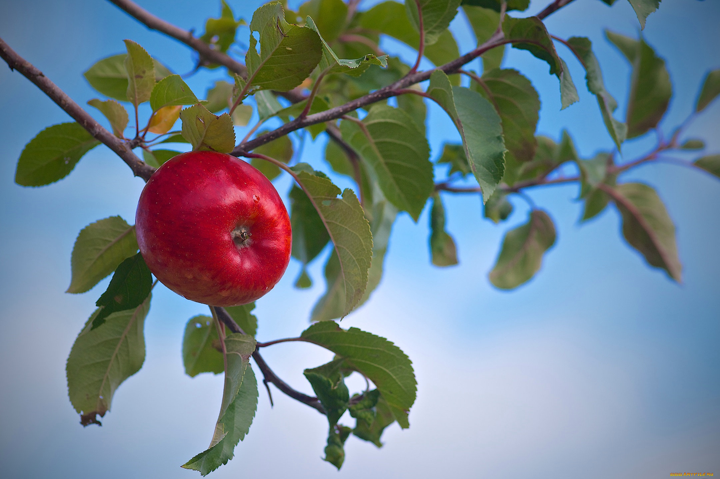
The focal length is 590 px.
Say the depth of the red apple. (in inches) Number only.
Answer: 10
In this image, is the green leaf at (341,237) over 9 inches away from the camera?
Answer: Yes.
Could you work out the distance between the green leaf at (341,237) and the red apple at (213,229) (inches)? Number only.
Answer: 3
distance from point (323,400) to point (136,320) (inches)? Number only.
Answer: 5
